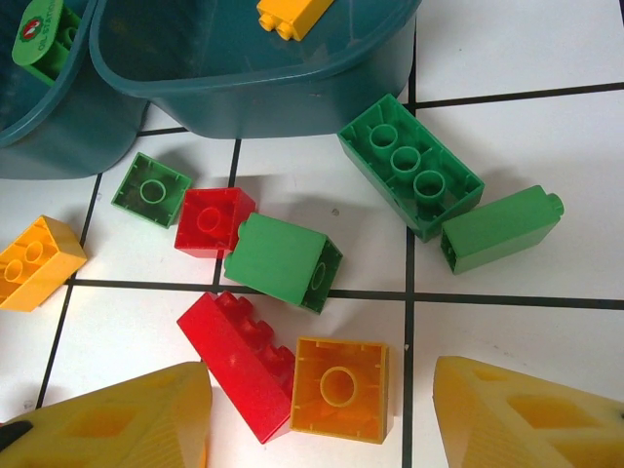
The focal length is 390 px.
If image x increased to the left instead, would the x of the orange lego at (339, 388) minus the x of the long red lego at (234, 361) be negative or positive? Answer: negative
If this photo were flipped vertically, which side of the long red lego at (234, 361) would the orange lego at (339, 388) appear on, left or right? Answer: right
